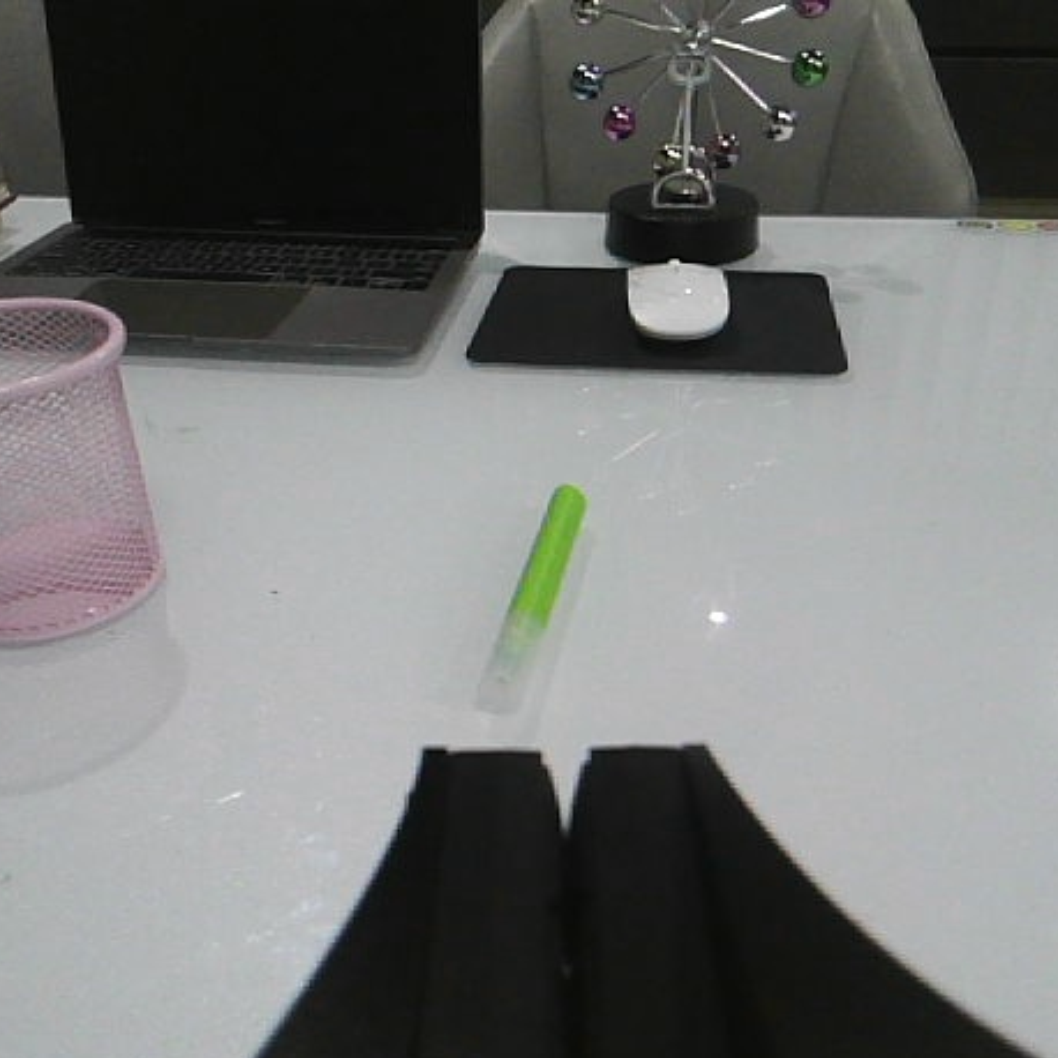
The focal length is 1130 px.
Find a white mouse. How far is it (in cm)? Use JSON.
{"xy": [673, 301], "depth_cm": 64.3}
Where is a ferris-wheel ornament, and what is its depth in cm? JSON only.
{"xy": [687, 118], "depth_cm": 74.5}
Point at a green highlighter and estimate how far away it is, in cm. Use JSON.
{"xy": [539, 590], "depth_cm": 41.7}
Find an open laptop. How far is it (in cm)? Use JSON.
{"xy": [252, 160], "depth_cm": 79.5}
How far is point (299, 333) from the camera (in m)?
0.640
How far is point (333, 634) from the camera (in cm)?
41.3
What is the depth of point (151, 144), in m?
0.801
